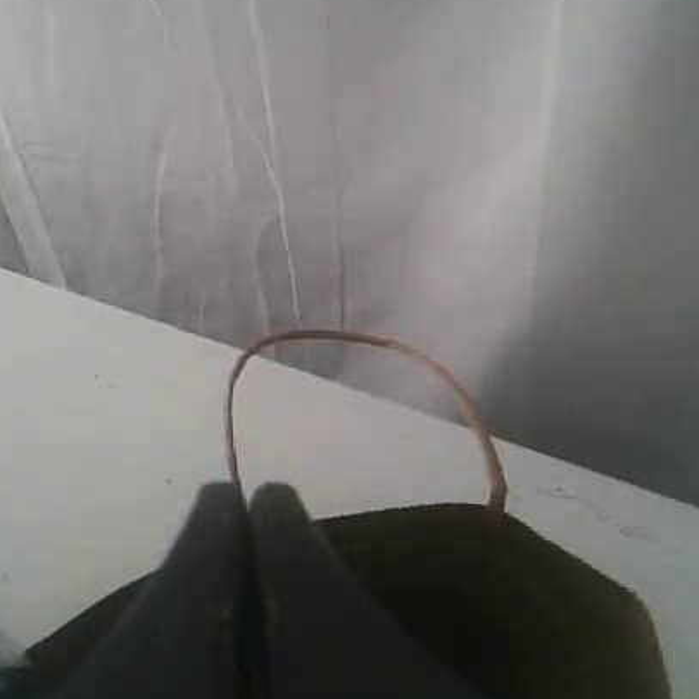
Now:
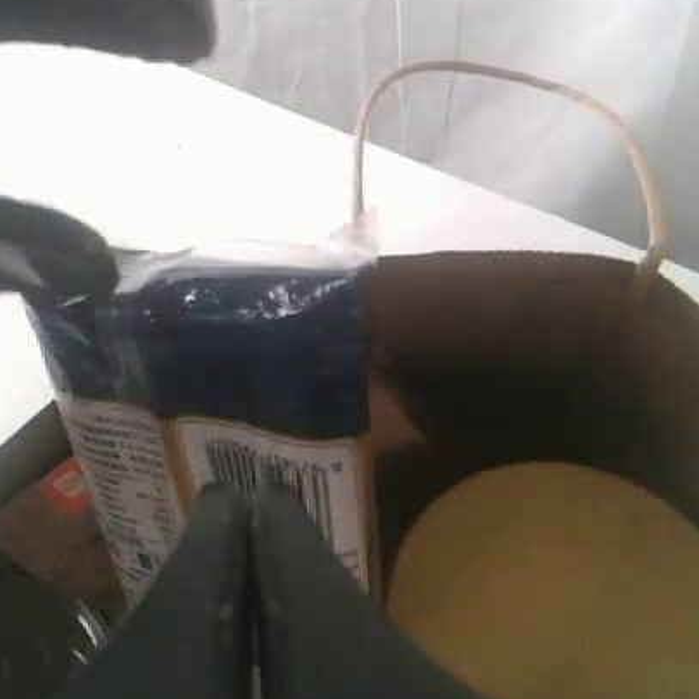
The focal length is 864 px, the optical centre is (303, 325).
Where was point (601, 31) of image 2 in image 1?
[462, 265]
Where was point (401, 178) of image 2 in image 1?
[301, 399]
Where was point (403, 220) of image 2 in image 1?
[306, 439]
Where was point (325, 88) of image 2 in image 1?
[228, 314]
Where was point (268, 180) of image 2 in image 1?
[178, 406]
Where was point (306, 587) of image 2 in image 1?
on the gripper
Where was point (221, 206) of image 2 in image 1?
[134, 433]
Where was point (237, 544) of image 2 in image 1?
on the gripper
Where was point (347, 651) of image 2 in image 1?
on the gripper
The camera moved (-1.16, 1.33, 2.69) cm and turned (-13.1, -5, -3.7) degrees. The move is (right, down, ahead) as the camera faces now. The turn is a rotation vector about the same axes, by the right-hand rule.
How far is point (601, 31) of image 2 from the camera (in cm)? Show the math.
Same point in image 1: (462, 265)
Lens distortion: too large to triangulate
Depth: about 57.3 cm
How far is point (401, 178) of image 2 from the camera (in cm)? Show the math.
Same point in image 1: (301, 399)
Lens distortion: small
With the camera's turn undone = (301, 399) rotated by (13.1, 5, 3.7) degrees = (379, 203)
Disparity in y = 203 - 178 = 25 px
Pixels from centre = 203 - 325 = -122 px
Depth = (focal length * move down - pixels from centre * move ahead) / disparity = (864 * 1.33 - (-122) * 2.69) / 25 = (1149.12 - (-328.18)) / 25 = 1477.3 / 25 = 59.1 cm
